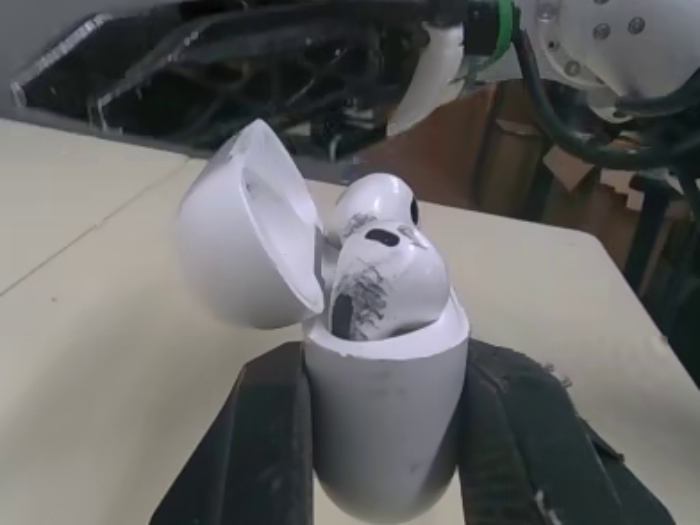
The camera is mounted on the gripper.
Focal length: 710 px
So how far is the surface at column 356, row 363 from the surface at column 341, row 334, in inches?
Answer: 0.2 in
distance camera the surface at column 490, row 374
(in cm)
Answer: 8.0 cm
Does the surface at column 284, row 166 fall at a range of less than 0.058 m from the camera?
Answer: Nope
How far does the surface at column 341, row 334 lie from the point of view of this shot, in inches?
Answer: 3.2 in
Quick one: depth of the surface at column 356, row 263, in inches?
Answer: 3.2 in
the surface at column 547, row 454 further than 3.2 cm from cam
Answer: Yep
